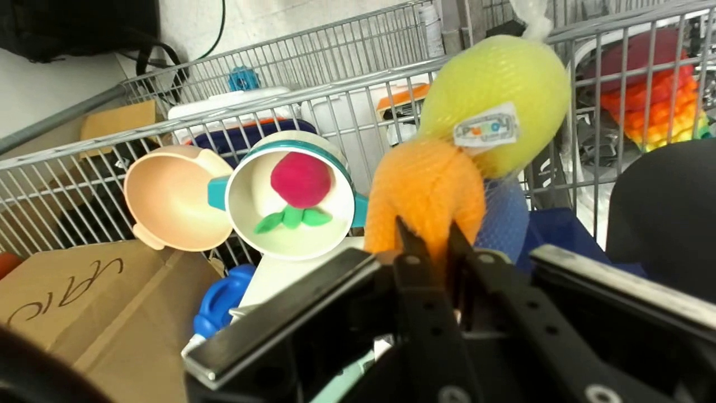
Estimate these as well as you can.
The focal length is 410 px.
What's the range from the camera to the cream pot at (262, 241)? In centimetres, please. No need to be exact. Roughly 43 cm.
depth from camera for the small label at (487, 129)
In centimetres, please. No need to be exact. Roughly 17 cm.
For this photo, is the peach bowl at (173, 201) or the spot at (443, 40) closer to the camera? The peach bowl at (173, 201).
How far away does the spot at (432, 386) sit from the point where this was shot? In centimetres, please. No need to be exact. Roughly 7 cm.
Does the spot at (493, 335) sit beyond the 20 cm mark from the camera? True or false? False.
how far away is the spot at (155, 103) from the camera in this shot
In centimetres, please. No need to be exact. Roughly 93 cm.
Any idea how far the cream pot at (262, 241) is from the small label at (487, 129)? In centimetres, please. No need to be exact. Roughly 31 cm.
